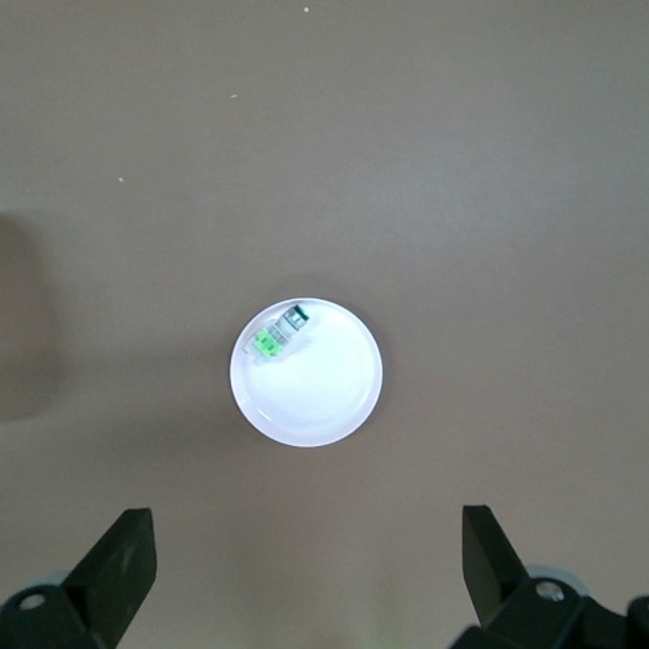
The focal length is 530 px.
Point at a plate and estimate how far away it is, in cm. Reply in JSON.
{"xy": [314, 395], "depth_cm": 65.4}
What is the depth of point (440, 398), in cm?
66.0
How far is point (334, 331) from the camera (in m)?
0.645
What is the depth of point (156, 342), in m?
0.649
